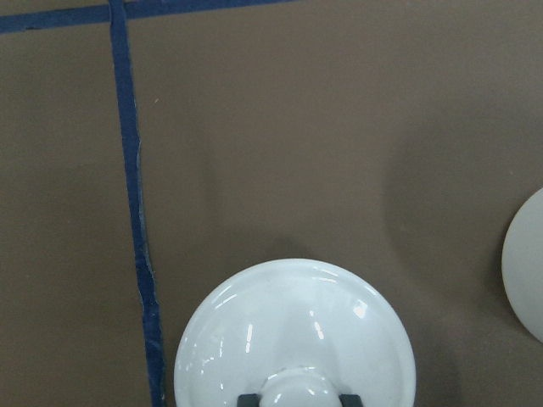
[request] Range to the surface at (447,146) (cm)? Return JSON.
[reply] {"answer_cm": 21.7}
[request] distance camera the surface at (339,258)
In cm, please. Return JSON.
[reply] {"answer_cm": 21.4}
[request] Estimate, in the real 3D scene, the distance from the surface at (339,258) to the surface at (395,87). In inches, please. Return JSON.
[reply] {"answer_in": 3.9}
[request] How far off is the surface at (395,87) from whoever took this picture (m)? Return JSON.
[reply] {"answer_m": 0.217}
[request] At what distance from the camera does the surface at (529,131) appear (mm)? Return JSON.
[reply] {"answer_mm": 218}
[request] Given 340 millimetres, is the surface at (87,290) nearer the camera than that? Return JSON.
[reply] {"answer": true}
